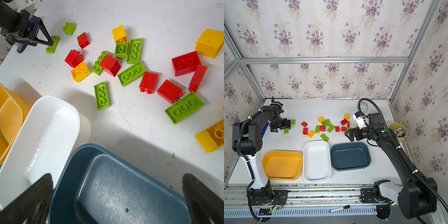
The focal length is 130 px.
How far left/right must the TCP travel to sit in line with the dark teal tray at pixel (109, 192)? Measure in centimeters.
=> 1.1 cm to the left
which way in the cam pic up or down so the jaws face the dark teal tray at pixel (109, 192)
=> down
